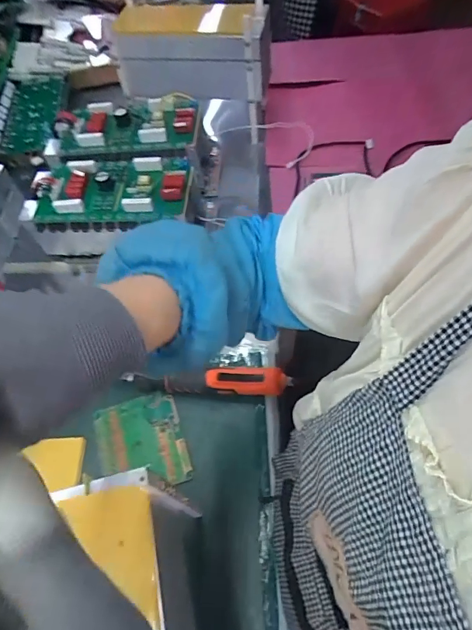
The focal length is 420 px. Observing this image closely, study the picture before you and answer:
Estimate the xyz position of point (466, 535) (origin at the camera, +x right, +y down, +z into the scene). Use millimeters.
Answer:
(117, 112, 212)

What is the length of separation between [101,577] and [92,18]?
1.438 m

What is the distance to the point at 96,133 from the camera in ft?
2.542

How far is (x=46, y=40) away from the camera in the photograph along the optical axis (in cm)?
114.4

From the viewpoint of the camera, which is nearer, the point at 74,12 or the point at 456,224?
the point at 456,224

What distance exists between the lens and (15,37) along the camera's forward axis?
1.146 metres

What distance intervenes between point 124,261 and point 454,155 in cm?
21.6

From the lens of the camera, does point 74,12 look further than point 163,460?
Yes

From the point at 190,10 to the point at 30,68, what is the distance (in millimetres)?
513

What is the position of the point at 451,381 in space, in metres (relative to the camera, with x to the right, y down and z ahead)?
(0.119, 0.037, 0.229)

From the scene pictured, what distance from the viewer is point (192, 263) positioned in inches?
11.07

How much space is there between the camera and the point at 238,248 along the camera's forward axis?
1.105 ft

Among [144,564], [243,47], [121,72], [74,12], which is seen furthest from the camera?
[74,12]

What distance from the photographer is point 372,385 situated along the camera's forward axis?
0.264m

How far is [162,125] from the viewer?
776 mm

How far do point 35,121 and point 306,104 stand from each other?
0.650 metres

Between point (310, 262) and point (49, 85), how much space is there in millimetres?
1042

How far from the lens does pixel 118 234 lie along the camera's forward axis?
712mm

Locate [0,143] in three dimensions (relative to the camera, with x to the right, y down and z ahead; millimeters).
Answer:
(-516, -376, 912)

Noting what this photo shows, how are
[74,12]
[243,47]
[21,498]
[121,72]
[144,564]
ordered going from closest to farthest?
[21,498] < [144,564] < [243,47] < [121,72] < [74,12]

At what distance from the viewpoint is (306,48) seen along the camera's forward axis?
1.080 meters

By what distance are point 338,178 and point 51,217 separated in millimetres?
521

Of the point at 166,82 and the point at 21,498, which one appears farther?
the point at 166,82
